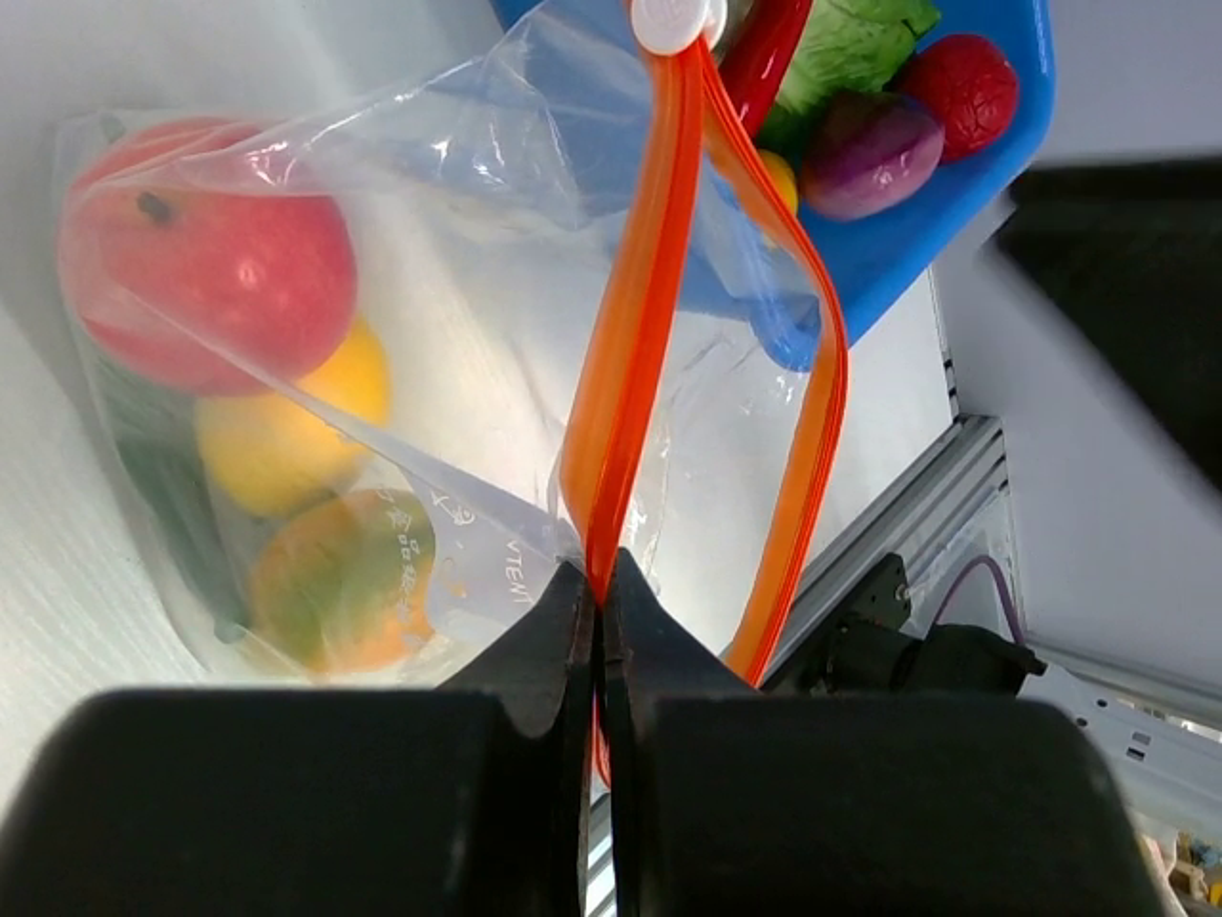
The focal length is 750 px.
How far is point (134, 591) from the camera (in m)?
0.28
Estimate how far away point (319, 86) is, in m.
0.30
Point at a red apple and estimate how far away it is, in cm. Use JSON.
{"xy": [184, 268], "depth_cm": 24.4}
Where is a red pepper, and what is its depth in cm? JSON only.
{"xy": [753, 67], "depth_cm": 33.4}
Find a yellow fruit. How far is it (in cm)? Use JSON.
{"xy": [270, 453], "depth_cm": 28.7}
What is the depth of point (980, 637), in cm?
50.4
